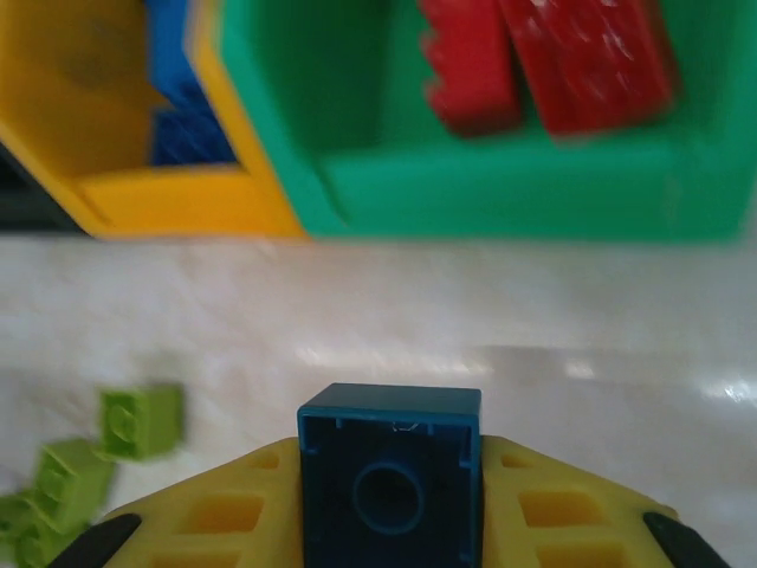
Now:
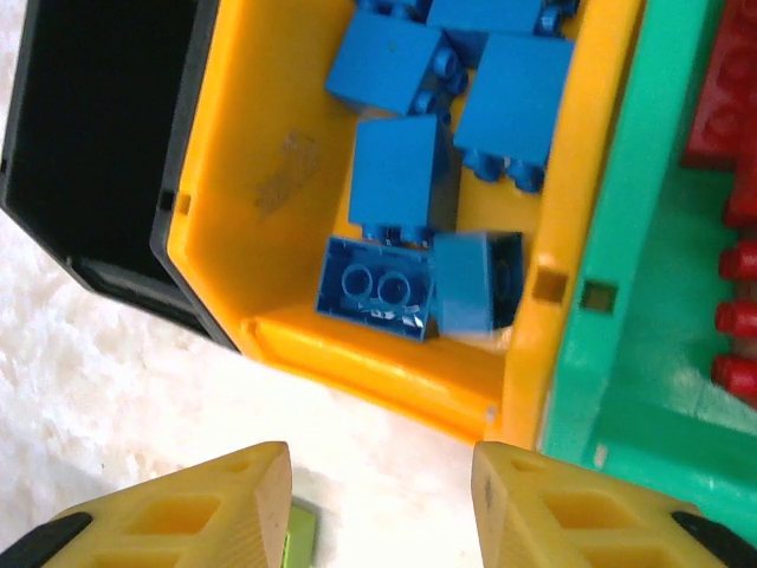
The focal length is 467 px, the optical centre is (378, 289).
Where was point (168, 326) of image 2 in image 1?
[52, 265]
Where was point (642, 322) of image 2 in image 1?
[402, 111]
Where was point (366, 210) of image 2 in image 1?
[164, 70]
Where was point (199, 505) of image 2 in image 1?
on the gripper
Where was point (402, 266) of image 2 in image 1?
[208, 119]
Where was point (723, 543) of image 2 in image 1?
on the gripper
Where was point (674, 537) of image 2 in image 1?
on the gripper
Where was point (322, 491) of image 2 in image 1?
[186, 367]
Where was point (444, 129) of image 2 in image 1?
out of view
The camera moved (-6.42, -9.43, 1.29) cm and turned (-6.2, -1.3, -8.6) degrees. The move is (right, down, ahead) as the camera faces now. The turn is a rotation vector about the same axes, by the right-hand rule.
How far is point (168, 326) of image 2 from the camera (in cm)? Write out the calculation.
Same point in image 1: (52, 265)
Lens distortion: small
With the camera's turn undone = (52, 265) rotated by (6.2, 1.3, 8.6) degrees = (73, 167)
Parallax in y = 167 - 326 = -159 px
Pixels from centre = 167 - 289 = -122 px
Depth = (focal length * move down - pixels from centre * move ahead) / parallax = (467 * (-9.43) - (-122) * 1.29) / (-159) = (-4403.81 - (-157.38)) / (-159) = -4246.43 / (-159) = 26.7 cm
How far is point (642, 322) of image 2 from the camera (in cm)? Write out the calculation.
Same point in image 1: (402, 111)
Lens distortion: small
With the camera's turn undone = (402, 111) rotated by (6.2, 1.3, 8.6) degrees = (446, 57)
Parallax in y = 57 - 322 = -265 px
Pixels from centre = 57 - 289 = -232 px
Depth = (focal length * move down - pixels from centre * move ahead) / parallax = (467 * (-9.43) - (-232) * 1.29) / (-265) = (-4403.81 - (-299.28)) / (-265) = -4104.53 / (-265) = 15.5 cm
